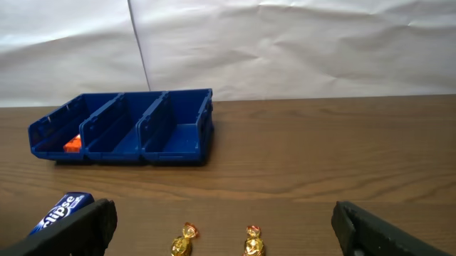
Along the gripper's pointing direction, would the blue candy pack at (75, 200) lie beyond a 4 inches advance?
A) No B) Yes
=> B) Yes
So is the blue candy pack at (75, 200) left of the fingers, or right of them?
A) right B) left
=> B) left
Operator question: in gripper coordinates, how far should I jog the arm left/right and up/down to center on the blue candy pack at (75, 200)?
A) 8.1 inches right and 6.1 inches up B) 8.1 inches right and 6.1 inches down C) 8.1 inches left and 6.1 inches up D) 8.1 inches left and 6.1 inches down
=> D) 8.1 inches left and 6.1 inches down
